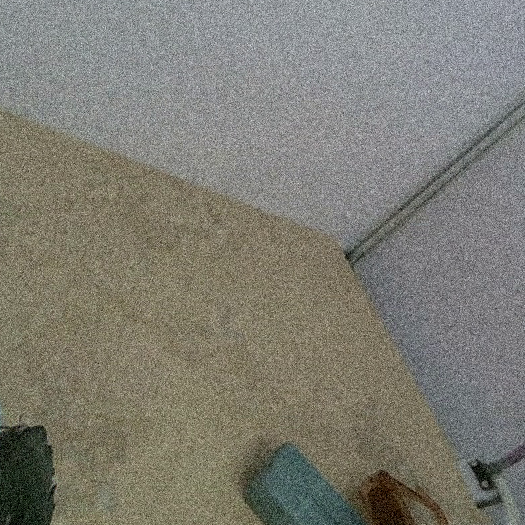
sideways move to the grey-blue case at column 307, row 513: 0.020 m to the right
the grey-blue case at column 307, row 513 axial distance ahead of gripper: 0.239 m
